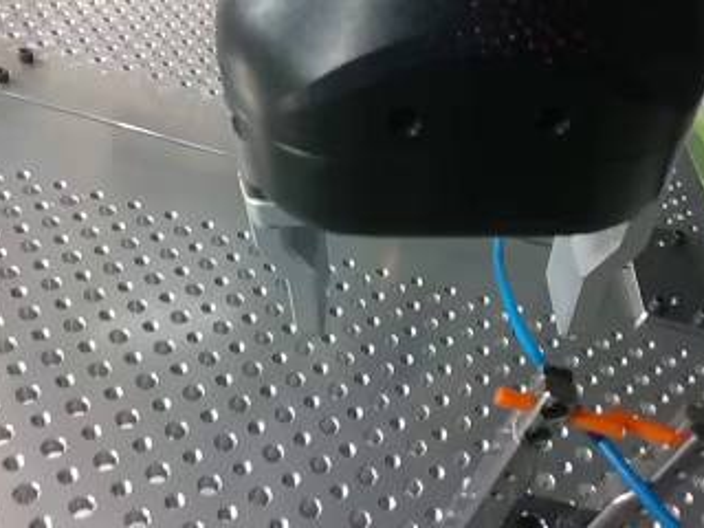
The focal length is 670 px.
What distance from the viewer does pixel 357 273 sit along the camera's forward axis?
1.211ft

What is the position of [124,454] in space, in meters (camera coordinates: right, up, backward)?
(-0.088, -0.074, -0.264)

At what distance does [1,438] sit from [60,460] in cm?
2.8

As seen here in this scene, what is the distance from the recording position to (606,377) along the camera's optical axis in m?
0.348

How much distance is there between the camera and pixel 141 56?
1.621 ft

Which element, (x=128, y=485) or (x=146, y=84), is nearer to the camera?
(x=128, y=485)

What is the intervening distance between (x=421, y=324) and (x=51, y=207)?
200 mm

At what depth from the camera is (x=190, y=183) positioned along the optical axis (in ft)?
1.301

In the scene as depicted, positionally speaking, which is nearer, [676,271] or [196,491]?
[196,491]

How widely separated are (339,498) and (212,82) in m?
0.327

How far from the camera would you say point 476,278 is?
387 millimetres

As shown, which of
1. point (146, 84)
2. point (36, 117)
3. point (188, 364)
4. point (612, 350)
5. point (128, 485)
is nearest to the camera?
point (128, 485)

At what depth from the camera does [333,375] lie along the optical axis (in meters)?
0.313

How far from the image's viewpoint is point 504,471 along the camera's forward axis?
0.394 ft

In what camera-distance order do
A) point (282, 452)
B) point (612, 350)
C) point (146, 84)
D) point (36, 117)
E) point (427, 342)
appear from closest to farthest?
point (282, 452) < point (427, 342) < point (612, 350) < point (36, 117) < point (146, 84)

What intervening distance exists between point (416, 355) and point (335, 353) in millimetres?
42

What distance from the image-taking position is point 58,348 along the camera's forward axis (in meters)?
0.294

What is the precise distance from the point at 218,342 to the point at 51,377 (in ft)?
0.229

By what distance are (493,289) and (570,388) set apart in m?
0.279

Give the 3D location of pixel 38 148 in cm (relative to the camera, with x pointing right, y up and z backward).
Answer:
(-17.6, 6.5, -39.1)

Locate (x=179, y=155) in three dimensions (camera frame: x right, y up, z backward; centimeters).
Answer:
(-10.4, 6.6, -41.5)

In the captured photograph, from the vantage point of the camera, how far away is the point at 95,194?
37.5 centimetres

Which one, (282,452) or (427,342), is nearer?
(282,452)
